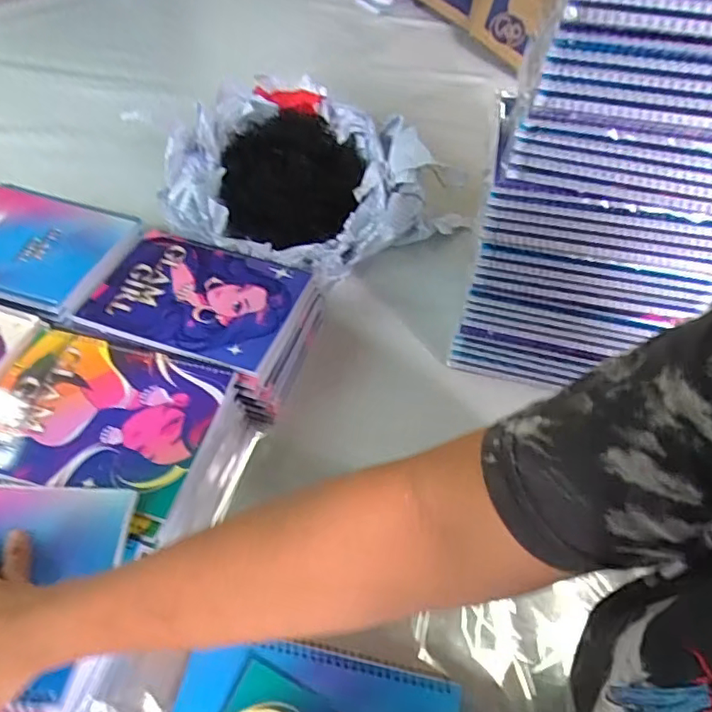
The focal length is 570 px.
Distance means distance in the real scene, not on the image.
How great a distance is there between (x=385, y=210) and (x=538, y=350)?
0.235m

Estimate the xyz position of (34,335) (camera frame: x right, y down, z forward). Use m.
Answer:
(-0.302, -0.019, 0.521)

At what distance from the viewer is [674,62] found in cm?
36.2

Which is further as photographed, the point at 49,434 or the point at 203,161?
the point at 203,161

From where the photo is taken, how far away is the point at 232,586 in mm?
281

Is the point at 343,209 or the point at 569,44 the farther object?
the point at 343,209

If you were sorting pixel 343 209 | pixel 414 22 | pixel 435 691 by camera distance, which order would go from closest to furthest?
pixel 435 691, pixel 343 209, pixel 414 22

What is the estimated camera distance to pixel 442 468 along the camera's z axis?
0.274 m

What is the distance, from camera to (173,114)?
75.8 centimetres

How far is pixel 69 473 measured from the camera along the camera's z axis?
0.435 meters

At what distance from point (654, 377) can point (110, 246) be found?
55.6 cm

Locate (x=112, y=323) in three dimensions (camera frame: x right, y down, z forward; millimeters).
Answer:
(-237, -32, 544)

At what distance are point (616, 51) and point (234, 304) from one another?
1.244 feet

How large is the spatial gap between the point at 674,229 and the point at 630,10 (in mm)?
171

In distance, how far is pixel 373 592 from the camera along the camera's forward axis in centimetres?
27.4

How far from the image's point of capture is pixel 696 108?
378 mm

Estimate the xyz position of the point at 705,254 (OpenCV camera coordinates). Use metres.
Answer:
(0.273, -0.080, 0.458)

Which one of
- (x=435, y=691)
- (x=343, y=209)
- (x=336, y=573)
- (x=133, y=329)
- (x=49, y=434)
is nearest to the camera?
(x=336, y=573)

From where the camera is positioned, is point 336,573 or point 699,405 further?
point 336,573

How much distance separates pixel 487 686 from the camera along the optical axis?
430 mm

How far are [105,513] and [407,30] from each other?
1.201 meters

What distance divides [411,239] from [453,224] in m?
0.062

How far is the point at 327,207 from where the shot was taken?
26.52 inches
